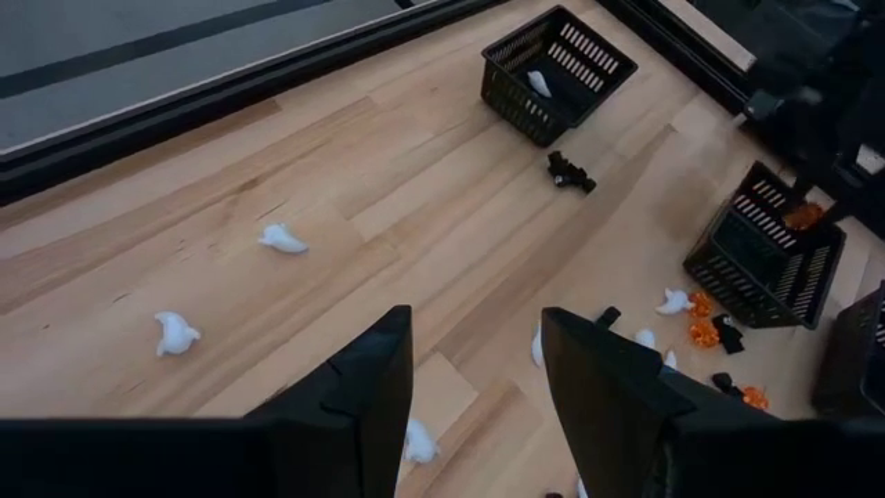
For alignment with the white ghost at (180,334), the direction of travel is left.
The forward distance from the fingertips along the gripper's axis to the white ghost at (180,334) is 14 centimetres.
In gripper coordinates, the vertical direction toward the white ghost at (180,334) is down.
